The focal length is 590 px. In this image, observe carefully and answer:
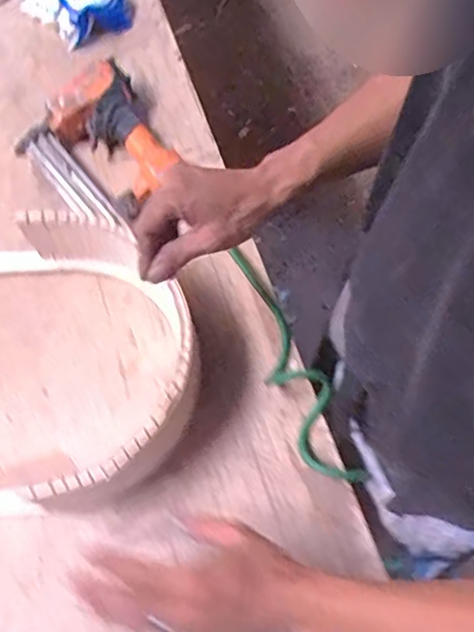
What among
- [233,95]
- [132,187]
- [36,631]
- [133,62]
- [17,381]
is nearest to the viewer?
[36,631]

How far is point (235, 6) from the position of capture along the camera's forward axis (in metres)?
1.90

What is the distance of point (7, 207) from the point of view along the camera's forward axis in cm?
78.1

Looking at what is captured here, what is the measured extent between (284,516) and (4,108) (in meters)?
0.66

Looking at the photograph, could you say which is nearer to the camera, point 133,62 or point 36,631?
point 36,631

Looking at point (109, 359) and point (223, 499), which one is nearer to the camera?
point (223, 499)

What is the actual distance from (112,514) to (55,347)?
0.663 feet

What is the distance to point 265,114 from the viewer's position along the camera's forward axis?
183.1 cm

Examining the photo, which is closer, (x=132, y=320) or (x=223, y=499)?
(x=223, y=499)

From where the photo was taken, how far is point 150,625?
463mm

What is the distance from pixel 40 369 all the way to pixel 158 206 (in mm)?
291

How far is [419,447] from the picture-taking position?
54.1cm

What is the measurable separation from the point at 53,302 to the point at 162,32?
1.401ft

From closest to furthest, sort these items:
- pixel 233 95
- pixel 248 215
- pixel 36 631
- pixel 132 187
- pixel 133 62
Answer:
pixel 248 215 → pixel 36 631 → pixel 132 187 → pixel 133 62 → pixel 233 95

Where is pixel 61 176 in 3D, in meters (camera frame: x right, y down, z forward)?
(-0.215, -0.171, 0.740)

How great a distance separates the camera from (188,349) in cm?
57.6

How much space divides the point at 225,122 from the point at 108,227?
4.094ft

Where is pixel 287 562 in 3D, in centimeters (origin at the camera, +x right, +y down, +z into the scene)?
(4.0, 19.5, 46.3)

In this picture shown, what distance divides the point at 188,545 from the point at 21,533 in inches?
6.62

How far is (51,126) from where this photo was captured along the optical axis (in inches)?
29.80

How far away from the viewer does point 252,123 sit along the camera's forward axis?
1819 mm

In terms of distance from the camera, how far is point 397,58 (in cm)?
193.8

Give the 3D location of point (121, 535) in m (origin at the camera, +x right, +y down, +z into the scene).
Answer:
(-0.117, 0.221, 0.597)
